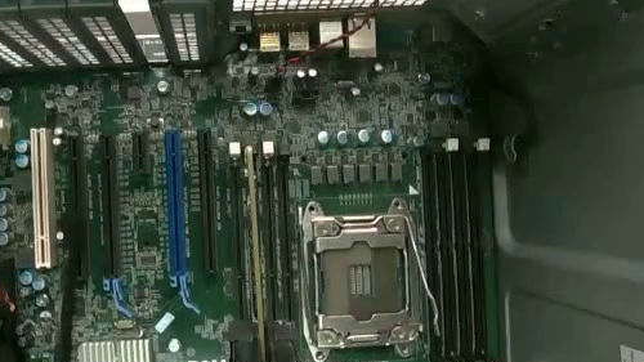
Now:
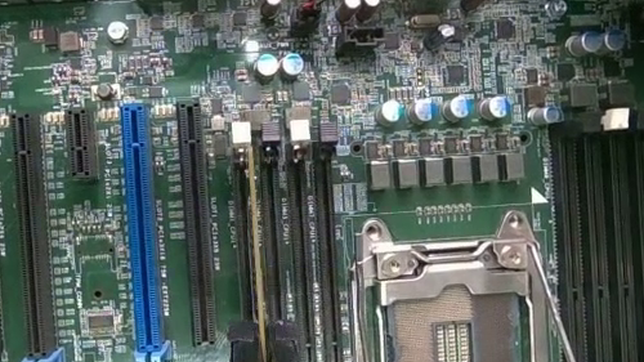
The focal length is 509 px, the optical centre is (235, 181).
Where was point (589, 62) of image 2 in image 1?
[444, 110]
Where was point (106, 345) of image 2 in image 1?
[151, 274]
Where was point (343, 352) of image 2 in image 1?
[293, 281]
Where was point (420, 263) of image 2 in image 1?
[340, 228]
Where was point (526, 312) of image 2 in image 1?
[403, 259]
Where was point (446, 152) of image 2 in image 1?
[357, 162]
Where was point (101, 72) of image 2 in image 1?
[152, 111]
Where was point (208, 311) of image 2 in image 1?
[213, 254]
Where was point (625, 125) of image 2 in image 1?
[456, 148]
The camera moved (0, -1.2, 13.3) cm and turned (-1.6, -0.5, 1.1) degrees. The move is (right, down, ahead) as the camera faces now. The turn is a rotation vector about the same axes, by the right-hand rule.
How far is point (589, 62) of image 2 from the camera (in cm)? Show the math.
Same point in image 1: (444, 110)
Lens distortion: small
Without the rotation = (444, 110) rotated by (1.6, 0.5, -1.1) degrees = (449, 91)
Shift in x = 449 - 589 = -140 px
Pixels from centre = 449 - 235 = 214 px
Depth = (focal length · move right - pixels from centre · move ahead) / shift = (509 · 0 - 214 · 13.3) / (-140) = (0 - 2846.2) / (-140) = -2846.2 / (-140) = 20.3 cm
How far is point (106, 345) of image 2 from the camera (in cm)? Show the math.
Same point in image 1: (151, 274)
Lens distortion: small
Without the rotation = (151, 274) rotated by (1.6, 0.5, -1.1) degrees = (158, 261)
Shift in y = 261 - 345 = -84 px
Pixels from centre = 261 - 181 = 80 px
Depth = (focal length · move down - pixels from centre · move ahead) / shift = (509 · (-1.2) - 80 · 13.3) / (-84) = (-610.8 - 1064) / (-84) = -1674.8 / (-84) = 19.9 cm
